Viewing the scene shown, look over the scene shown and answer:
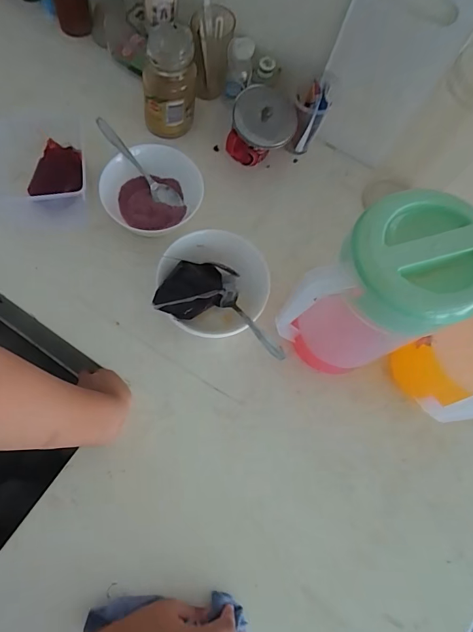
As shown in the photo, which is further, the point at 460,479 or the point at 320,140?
the point at 320,140

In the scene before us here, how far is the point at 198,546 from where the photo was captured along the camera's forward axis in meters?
0.456

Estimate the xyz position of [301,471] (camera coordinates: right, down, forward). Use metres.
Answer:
(0.077, 0.206, 0.509)

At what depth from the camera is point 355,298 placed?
0.395 meters

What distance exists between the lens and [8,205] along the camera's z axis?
0.494m

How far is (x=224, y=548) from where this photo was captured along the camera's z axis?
460 millimetres

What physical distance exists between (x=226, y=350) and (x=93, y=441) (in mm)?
217

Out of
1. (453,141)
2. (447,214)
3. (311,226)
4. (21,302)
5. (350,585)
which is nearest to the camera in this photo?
(447,214)

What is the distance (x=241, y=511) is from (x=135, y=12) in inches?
29.37

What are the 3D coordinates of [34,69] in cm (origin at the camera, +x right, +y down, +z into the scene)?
(-36.0, -41.7, 68.9)

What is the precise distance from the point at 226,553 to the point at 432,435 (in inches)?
12.06

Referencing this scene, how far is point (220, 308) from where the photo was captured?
55.5cm

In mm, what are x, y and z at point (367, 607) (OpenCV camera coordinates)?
(149, 350, 463)

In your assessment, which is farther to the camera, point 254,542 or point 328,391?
point 328,391

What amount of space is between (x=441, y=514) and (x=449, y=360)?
20.8 cm

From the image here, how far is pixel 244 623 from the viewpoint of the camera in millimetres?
412

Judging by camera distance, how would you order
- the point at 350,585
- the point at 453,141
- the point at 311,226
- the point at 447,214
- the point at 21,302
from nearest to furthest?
the point at 447,214 → the point at 350,585 → the point at 21,302 → the point at 453,141 → the point at 311,226

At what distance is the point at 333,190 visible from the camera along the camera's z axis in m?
0.689

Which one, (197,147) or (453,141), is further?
(197,147)

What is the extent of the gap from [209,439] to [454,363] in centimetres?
28.6

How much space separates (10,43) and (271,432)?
0.798m

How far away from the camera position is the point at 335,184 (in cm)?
69.7

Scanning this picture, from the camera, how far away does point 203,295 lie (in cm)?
50.1
